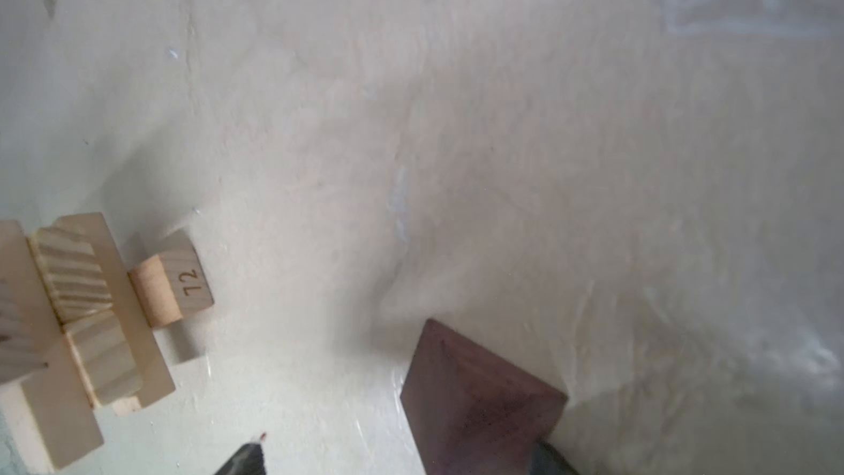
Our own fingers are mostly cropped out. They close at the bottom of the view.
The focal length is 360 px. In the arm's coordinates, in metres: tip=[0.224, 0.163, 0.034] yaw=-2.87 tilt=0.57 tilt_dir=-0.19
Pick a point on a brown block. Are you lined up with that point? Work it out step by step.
Brown block: pixel (479, 408)
Where the gripper would land: (412, 442)
Offset right in the image ≈ 0.020 m
Offset up in the image ≈ 0.018 m
Image right, in the arm's axes = (cos(yaw), sin(yaw)) = (cos(-2.87), sin(-2.87)) = (-0.963, -0.268)
Image up, in the arm's axes = (-sin(yaw), cos(yaw)) = (0.268, -0.963)
Move = offset right × image right + offset up × image up = 0.020 × (-0.963, -0.268) + 0.018 × (0.268, -0.963) = (-0.014, -0.023) m
Goal = tip + move = (0.224, 0.163) + (-0.014, -0.023) = (0.210, 0.140) m
Distance to move = √((-0.014)² + (-0.023)²) = 0.027 m
Lined up (within 0.02 m)? 0.027 ≥ 0.02, so no
